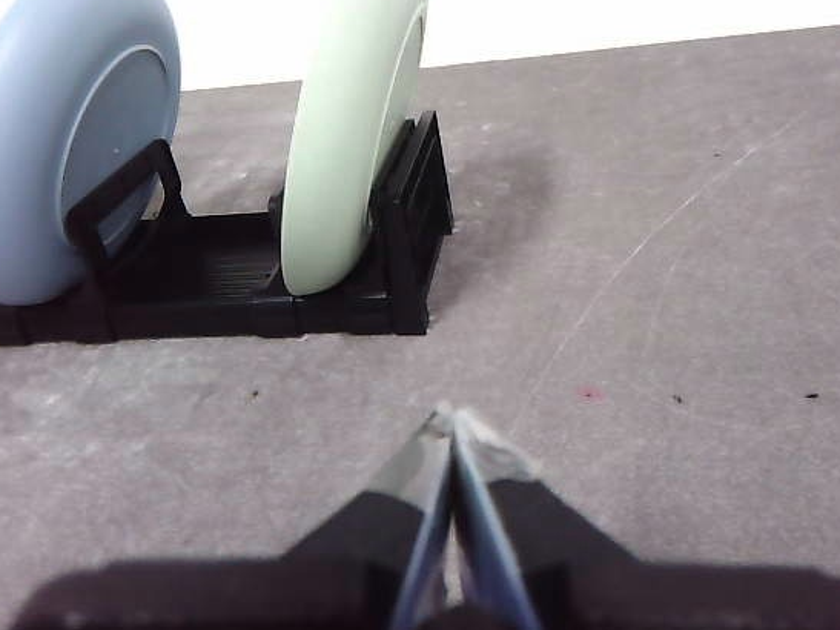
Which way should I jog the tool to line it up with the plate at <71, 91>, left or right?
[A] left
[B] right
A
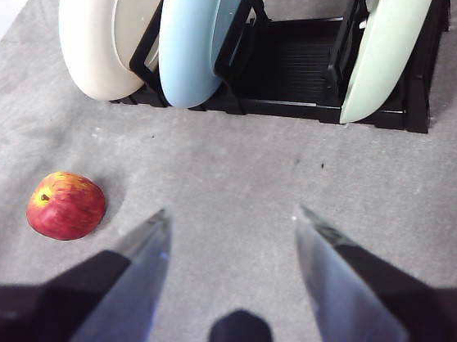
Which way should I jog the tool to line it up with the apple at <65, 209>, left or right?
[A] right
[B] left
B
